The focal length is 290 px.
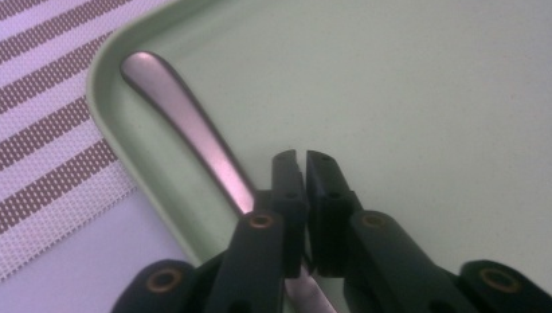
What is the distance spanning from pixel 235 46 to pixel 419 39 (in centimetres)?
9.1

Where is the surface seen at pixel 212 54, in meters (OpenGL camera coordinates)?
(-0.029, 0.046, -0.132)

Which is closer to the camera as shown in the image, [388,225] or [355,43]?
[388,225]

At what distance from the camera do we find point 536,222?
122 mm

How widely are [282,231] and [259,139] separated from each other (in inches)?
2.57

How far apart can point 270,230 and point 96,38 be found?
0.425 feet

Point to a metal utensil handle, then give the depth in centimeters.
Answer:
(190, 128), 11.9 centimeters

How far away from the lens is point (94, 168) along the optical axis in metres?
0.116

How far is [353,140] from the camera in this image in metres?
0.126

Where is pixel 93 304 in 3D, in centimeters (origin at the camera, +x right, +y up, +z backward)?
(-6.5, -5.2, -10.2)

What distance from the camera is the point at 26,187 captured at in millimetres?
111

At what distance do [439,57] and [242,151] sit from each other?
0.107m

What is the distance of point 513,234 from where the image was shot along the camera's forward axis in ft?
0.392

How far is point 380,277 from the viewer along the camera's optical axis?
5.2 centimetres

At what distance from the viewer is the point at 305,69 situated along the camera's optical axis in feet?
0.440

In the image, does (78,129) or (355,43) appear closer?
(78,129)

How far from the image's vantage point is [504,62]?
146mm

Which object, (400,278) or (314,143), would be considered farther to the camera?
(314,143)
